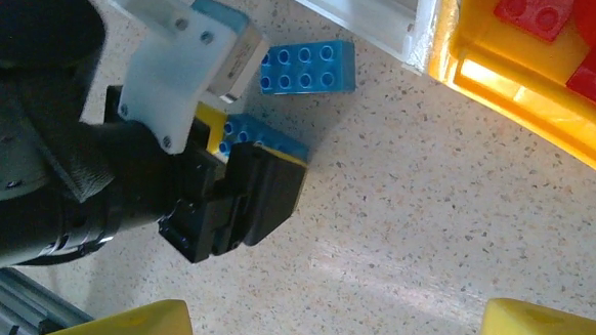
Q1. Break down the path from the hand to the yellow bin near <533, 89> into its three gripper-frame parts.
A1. Right 0.090 meters; up 0.025 meters; forward 0.109 meters.

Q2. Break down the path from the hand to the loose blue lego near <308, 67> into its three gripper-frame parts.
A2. Left 0.015 meters; up 0.018 meters; forward 0.192 meters.

